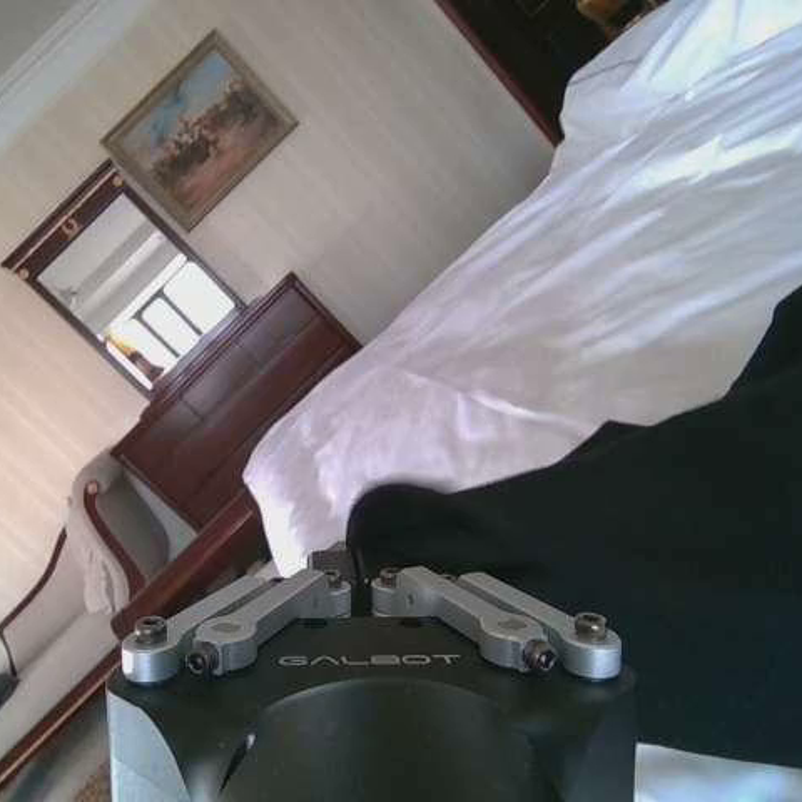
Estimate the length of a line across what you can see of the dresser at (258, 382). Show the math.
Actual size ≈ 112.5 cm
Opposite edges: (157, 495), (325, 309)
Size in the image = √((325 - 157)² + (495 - 309)²) = 251 px
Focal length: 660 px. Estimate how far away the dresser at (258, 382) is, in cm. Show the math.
Distance = focal length × actual size / size in the image = 660 × 112.5 / 251 = 295.8 cm
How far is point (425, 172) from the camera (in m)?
3.42
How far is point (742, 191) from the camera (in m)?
0.63
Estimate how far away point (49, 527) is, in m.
3.34
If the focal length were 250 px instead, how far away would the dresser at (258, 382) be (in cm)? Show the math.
Distance = focal length × actual size / size in the image = 250 × 112.5 / 251 = 112.1 cm
